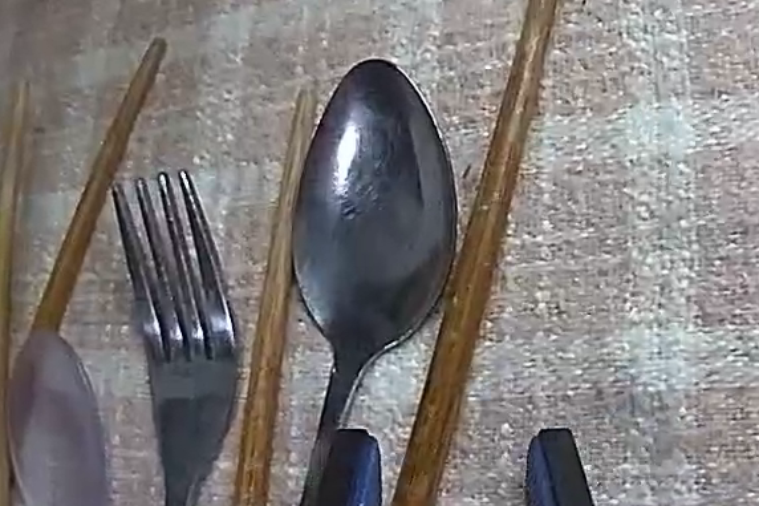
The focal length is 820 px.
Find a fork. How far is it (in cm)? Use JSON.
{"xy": [178, 286], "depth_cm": 16.1}
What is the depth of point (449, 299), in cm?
14.3
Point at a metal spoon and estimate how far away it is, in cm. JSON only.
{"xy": [377, 178], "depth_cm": 14.1}
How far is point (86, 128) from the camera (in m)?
0.195
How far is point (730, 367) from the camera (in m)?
0.124
